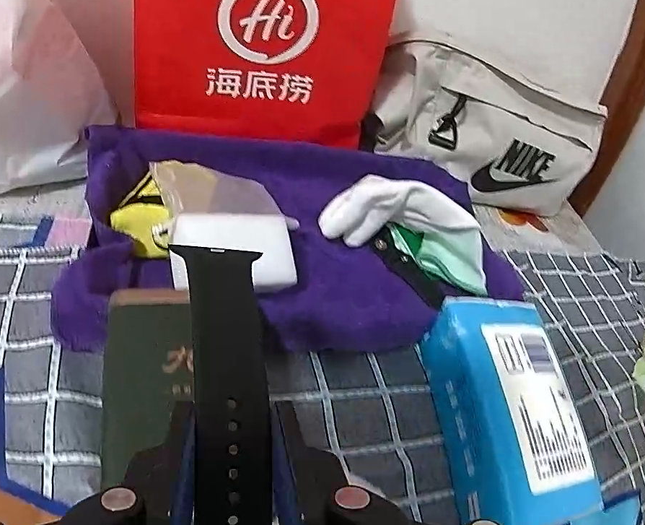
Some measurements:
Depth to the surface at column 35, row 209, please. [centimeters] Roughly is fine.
32
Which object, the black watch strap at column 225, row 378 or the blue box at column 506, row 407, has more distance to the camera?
blue box
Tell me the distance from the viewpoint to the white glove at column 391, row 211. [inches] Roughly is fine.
15
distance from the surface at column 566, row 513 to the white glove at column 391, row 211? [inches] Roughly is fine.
10
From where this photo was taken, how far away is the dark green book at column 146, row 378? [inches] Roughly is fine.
7
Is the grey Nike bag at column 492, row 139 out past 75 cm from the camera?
No.
